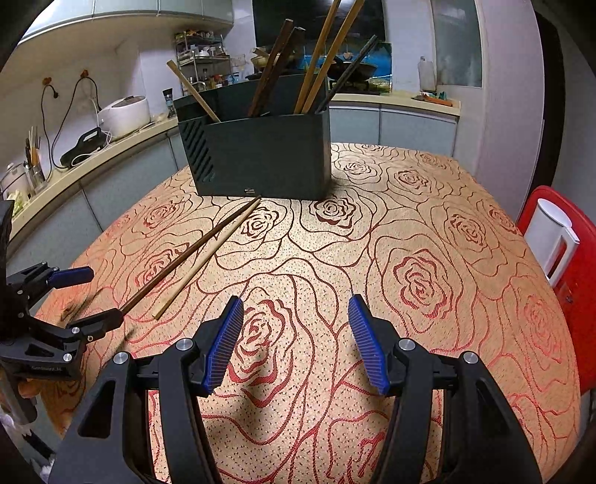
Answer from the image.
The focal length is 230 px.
Prompt: Depth estimate for the spot at pixel [234, 313], please.
Response: 4.1 in.

Prompt: Work out how far the spot at pixel [203, 216] is from the camera's viewpoint.
Response: 11.4 in.

Prompt: Camera distance of the spot at pixel [142, 277]?
Response: 8.1 in.

Prompt: Work out how far the spot at pixel [234, 313] is from the spot at pixel [231, 229].
Response: 6.6 in.

Prompt: What's the distance from my viewpoint to the spot at pixel [220, 163]?
Response: 11.7 in.

Prompt: How far into the scene is the spot at pixel [164, 221], counting from the camera?
Response: 11.5 in.

Prompt: depth from camera for the spot at pixel [231, 229]
Response: 10.2 in.

Prompt: What's the camera depth reading for the spot at pixel [251, 207]?
Response: 11.4 in.

